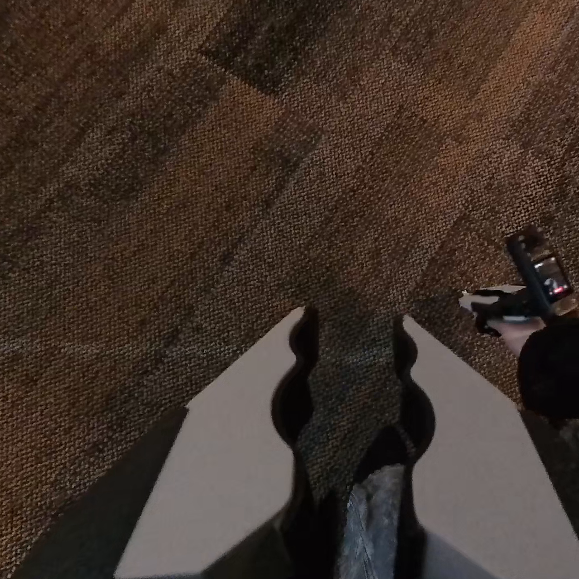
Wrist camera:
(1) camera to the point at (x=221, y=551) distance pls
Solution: 6.3 cm
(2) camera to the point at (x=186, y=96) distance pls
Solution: 81.0 cm
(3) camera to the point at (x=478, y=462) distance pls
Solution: 7.4 cm
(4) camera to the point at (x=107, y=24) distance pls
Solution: 85.7 cm
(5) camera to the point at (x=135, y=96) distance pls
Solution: 81.3 cm
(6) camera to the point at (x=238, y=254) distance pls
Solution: 71.8 cm
